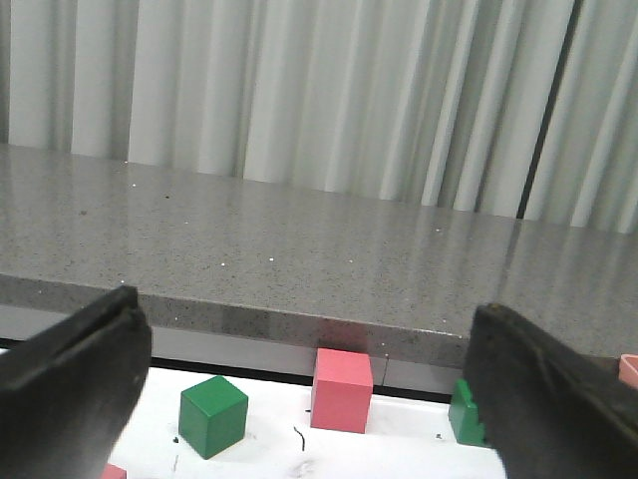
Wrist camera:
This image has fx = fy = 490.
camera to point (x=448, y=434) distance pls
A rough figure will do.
That's 55 cm.

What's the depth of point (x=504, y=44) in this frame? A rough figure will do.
Approximately 108 cm.

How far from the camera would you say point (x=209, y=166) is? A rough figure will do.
Maybe 116 cm.

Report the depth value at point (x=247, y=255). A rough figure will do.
It's 71 cm away.

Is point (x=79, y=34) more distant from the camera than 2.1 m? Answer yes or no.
no

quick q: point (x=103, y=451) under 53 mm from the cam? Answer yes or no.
no

